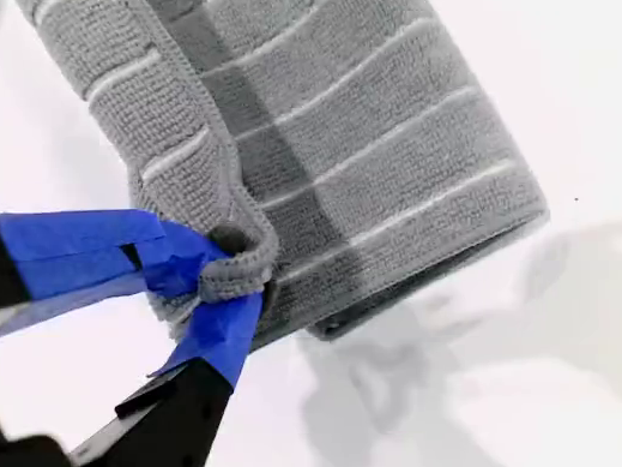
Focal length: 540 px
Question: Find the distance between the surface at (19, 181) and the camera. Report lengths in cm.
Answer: 26.8 cm

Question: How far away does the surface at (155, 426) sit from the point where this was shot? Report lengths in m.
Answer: 0.085 m

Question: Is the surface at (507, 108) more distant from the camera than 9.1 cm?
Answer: yes

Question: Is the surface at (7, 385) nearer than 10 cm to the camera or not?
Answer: no

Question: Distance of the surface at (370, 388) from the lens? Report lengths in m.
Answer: 0.213 m

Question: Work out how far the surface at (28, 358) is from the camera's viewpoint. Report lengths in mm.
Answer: 266 mm

